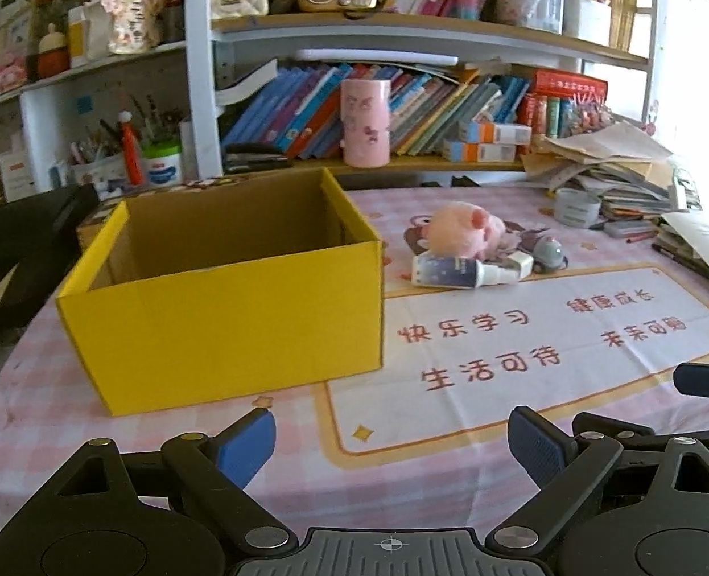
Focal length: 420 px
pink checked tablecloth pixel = x=152, y=431
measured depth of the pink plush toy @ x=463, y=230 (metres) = 0.453
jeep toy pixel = no jeep toy in this image
